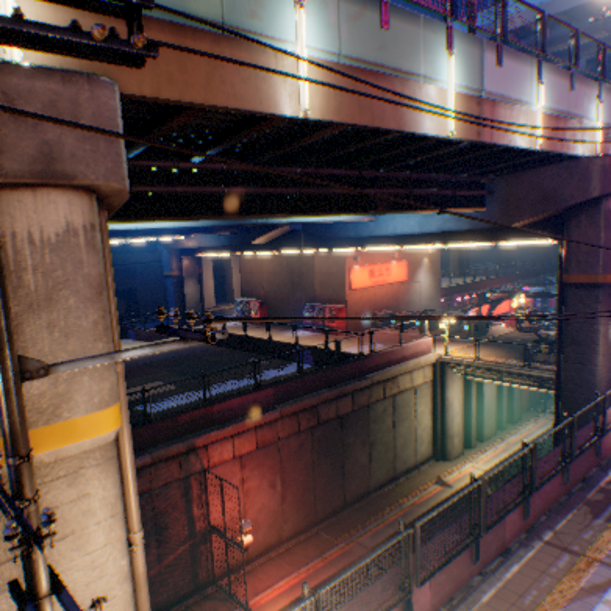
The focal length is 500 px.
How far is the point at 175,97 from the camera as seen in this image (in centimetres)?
756

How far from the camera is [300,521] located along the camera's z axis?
22.3m

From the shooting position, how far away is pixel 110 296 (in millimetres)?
6683

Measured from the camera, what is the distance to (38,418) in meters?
5.61

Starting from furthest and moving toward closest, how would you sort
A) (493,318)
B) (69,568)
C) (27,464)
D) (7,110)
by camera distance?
(493,318) → (69,568) → (27,464) → (7,110)

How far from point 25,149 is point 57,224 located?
2.87 feet

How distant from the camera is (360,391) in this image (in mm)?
24697

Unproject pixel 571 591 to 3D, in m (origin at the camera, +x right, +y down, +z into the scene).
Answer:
(5.08, 5.58, 10.24)

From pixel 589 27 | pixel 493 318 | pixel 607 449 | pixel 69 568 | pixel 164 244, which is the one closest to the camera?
pixel 69 568

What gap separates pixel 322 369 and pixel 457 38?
14.3 metres

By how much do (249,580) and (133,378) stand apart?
12.2m

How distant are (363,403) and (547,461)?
38.8ft

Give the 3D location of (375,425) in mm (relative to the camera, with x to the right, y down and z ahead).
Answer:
(3407, 6157, 25843)

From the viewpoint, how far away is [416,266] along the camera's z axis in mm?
42126

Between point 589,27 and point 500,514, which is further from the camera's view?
point 589,27

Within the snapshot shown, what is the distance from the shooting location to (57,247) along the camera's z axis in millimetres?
5680

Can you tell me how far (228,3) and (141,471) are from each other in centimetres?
1415

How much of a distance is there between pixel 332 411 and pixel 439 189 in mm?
10664

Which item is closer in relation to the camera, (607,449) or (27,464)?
(27,464)

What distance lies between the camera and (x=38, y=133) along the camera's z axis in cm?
540

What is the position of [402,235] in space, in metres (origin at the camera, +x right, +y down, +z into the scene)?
(4.72, -3.52, 26.32)

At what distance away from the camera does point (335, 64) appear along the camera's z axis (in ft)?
32.8

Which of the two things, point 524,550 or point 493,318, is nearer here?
point 493,318
